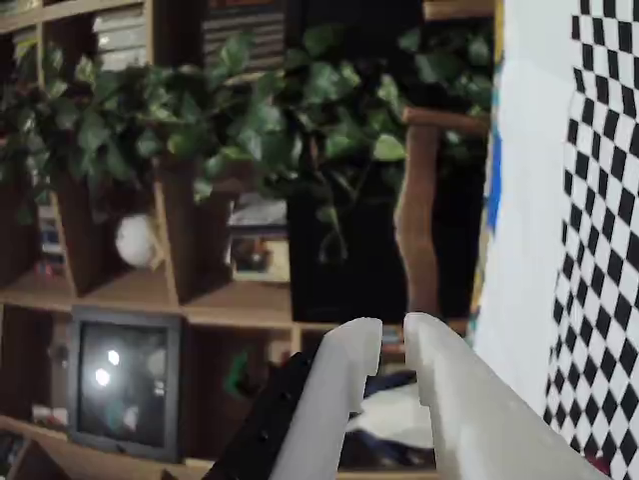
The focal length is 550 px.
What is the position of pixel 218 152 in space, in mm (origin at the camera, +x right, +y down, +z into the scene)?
(-287, -170, 1079)

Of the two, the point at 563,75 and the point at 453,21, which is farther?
the point at 453,21

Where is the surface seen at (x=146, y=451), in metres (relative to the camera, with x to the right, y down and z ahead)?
(-0.665, 0.673, 1.467)

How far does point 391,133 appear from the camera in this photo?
0.986 metres

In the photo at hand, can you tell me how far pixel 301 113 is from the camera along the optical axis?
38.53 inches

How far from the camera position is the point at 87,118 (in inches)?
41.36

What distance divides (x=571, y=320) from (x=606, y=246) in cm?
7.9

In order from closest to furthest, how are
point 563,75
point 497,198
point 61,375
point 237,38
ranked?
1. point 563,75
2. point 497,198
3. point 237,38
4. point 61,375

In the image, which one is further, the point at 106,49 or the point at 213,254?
the point at 213,254

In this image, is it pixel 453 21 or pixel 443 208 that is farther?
pixel 443 208

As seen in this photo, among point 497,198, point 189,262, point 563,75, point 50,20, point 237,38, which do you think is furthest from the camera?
point 189,262

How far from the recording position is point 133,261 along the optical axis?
1.540 m

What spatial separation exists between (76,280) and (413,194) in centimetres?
118.6

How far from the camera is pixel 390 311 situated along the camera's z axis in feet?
4.432

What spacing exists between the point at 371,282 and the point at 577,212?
932mm

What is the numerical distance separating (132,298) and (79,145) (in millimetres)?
589

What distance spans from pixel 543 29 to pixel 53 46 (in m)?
1.199

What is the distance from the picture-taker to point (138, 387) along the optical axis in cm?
146.2

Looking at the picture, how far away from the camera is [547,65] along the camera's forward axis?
16.31 inches

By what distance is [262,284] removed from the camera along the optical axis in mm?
1547

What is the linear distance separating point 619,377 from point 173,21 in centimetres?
121.2

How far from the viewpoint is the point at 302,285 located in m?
1.286

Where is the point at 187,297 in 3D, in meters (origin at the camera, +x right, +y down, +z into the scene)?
(-0.501, 0.179, 1.525)
